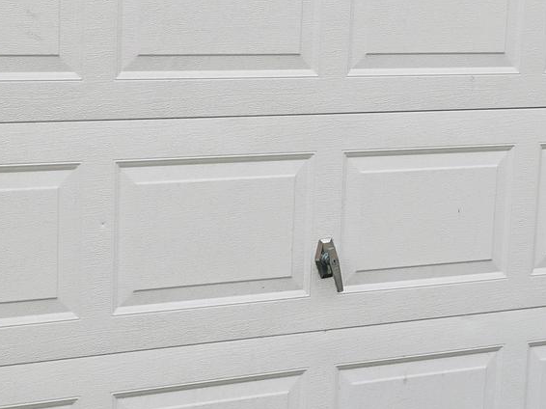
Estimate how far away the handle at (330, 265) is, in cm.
287.5
